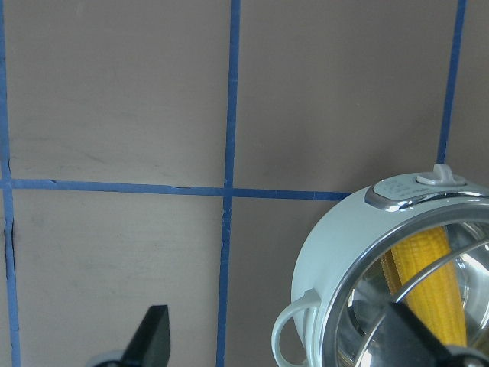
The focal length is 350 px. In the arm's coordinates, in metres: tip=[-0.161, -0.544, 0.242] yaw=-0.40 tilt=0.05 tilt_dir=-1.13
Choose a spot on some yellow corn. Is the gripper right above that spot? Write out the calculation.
Yellow corn: at (435, 301)
Going straight down, the gripper lands at: (248, 205)
Gap right in the picture ≈ 0.168 m
Gap up in the picture ≈ -0.076 m
Picture right, in the arm's axes = (cos(yaw), sin(yaw)) = (cos(-0.40), sin(-0.40)) = (0.921, -0.389)
Picture up, in the arm's axes = (-sin(yaw), cos(yaw)) = (0.389, 0.921)
Move = gap right · picture right + gap up · picture up = 0.168 · (0.921, -0.389) + (-0.076) · (0.389, 0.921) = (0.125, -0.135) m
New position = tip + move = (-0.161, -0.544) + (0.125, -0.135) = (-0.036, -0.679) m
Length of the move = √(0.125² + (-0.135)²) = 0.184 m
Lined up (within 0.02 m)? 0.184 ≥ 0.02, so no
